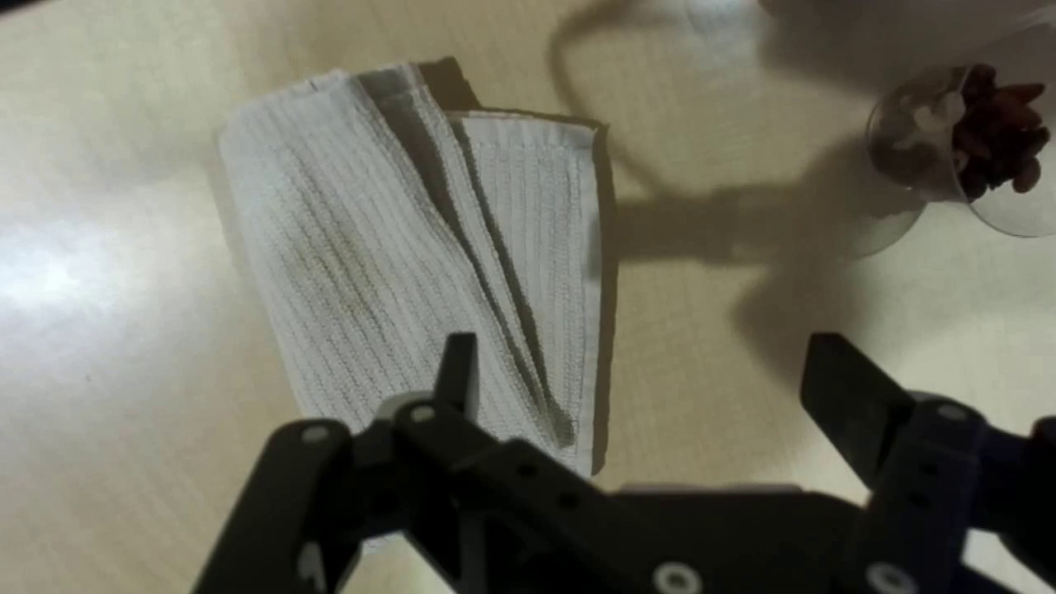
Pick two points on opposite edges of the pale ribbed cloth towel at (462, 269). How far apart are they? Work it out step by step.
Real span ≈ 13.9 cm
Opposite edges: (252, 269), (590, 269)
Apparent span = 590 - 252 = 338 px
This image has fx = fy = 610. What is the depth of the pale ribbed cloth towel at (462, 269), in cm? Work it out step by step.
Distance from the camera = focal length · real span / apparent span = 610 · 13.9 / 338 = 25.1 cm
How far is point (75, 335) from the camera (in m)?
0.254
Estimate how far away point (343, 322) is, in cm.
25.4
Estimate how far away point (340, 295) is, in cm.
25.0
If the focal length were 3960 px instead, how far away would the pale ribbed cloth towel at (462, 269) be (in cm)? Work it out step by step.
Distance from the camera = focal length · real span / apparent span = 3960 · 13.9 / 338 = 162.9 cm
